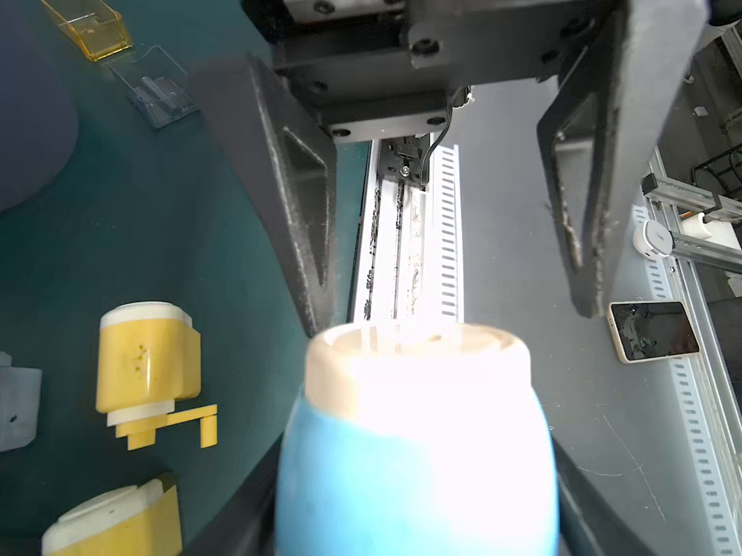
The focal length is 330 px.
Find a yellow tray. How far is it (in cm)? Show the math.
Location: (84, 23)
Endpoints: (67, 38), (105, 3)
Apparent span = sqrt((105 - 67)^2 + (38 - 3)^2) = 52 px
True span: about 5.3 cm
Distance = focal length * true span / apparent span = 330 * 5.3 / 52 = 33.6 cm
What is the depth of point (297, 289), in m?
0.10
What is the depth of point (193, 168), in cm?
35.2
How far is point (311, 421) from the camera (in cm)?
6.1
